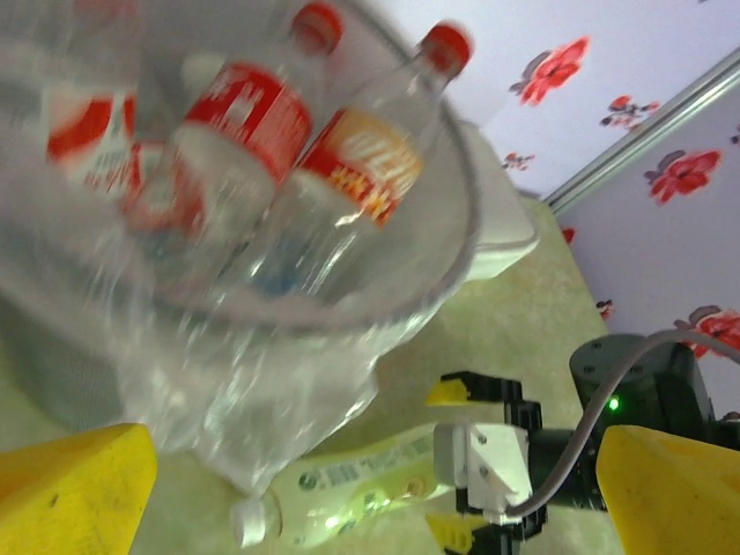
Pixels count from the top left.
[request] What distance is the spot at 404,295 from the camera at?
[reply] Looks like 7.5 in.
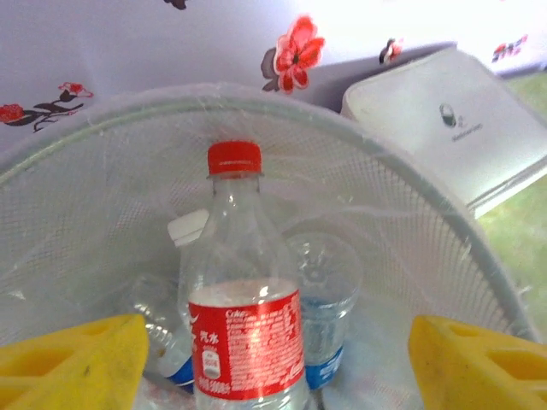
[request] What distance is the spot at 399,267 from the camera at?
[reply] Looks like 7.5 in.
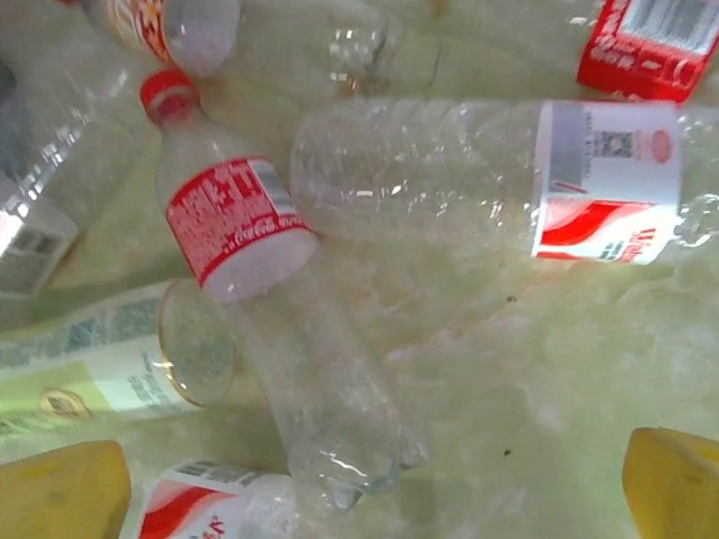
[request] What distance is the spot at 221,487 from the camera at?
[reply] Looks like 9.3 in.
